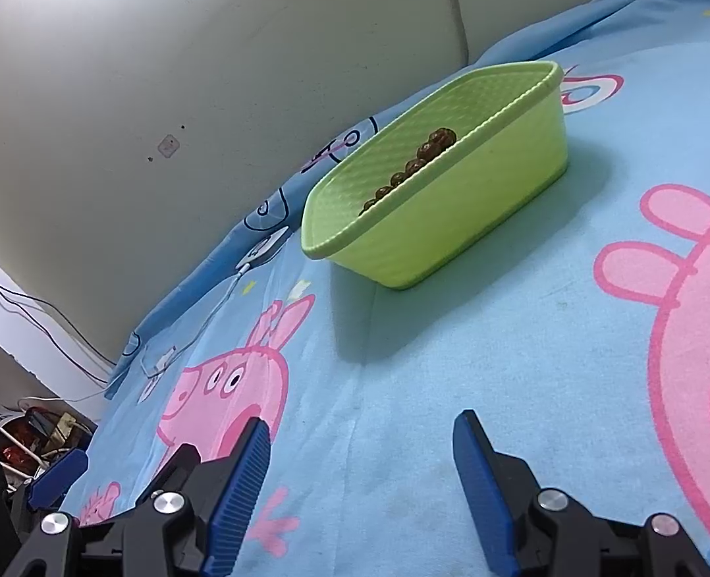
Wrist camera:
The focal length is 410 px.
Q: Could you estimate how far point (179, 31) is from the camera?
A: 403 mm
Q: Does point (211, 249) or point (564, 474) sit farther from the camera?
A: point (211, 249)
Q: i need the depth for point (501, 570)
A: 64 mm
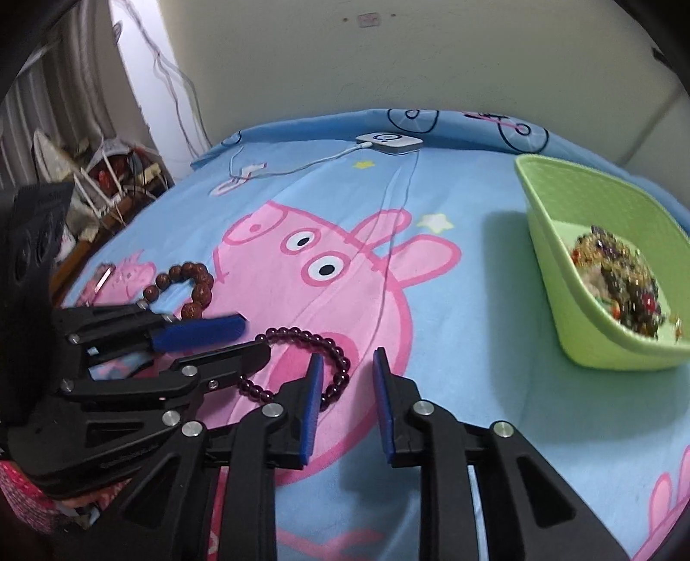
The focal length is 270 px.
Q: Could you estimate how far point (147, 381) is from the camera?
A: 80 mm
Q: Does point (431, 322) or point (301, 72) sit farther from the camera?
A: point (301, 72)
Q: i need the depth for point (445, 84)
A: 259 mm
